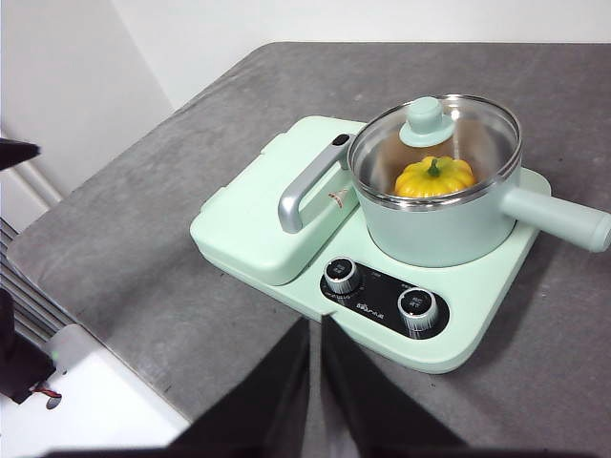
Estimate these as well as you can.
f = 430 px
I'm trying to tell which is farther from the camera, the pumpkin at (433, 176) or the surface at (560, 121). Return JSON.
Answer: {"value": "surface at (560, 121)"}
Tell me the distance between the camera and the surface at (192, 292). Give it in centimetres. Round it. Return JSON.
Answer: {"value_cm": 57}
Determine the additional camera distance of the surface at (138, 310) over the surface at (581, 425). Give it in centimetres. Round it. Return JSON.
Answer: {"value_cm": 24}
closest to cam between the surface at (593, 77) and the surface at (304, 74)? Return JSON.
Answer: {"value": "surface at (593, 77)"}
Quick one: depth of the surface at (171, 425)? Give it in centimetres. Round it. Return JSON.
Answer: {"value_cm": 45}
